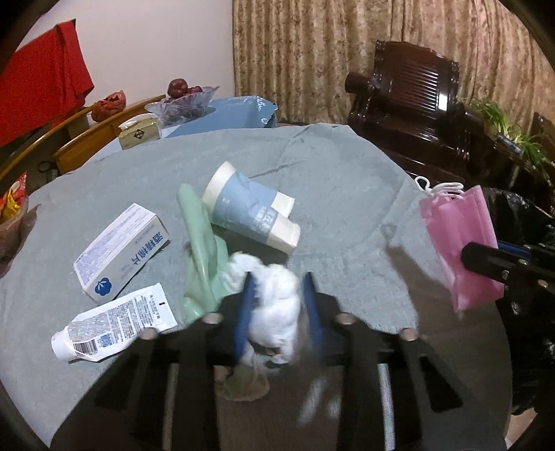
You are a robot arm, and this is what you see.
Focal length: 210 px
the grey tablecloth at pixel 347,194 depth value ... 0.241 m
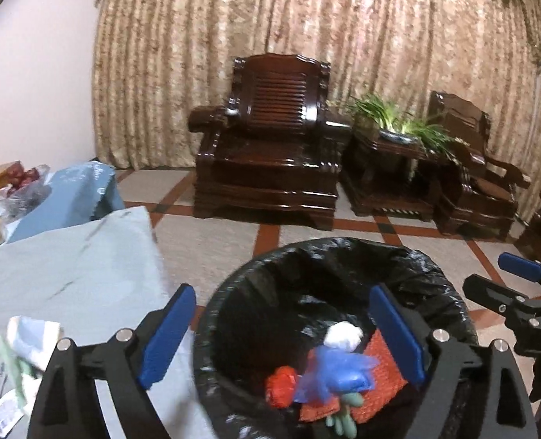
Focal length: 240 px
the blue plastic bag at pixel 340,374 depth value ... 0.255 m
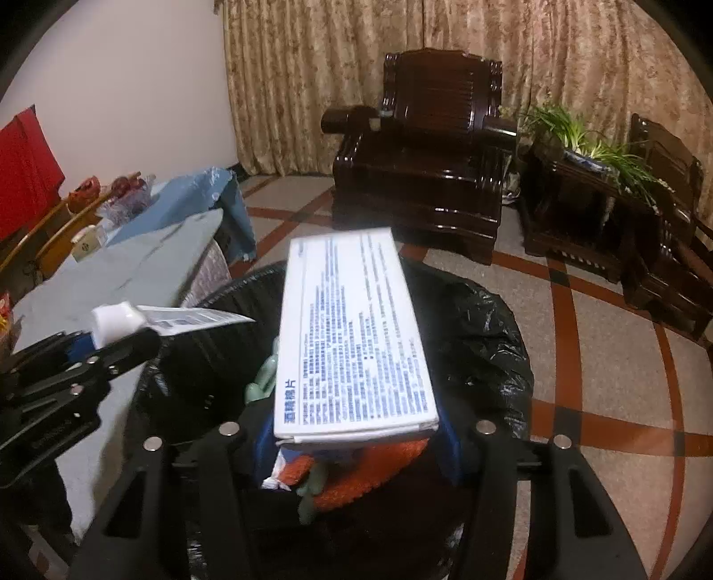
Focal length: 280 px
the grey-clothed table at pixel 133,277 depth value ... 0.383 m
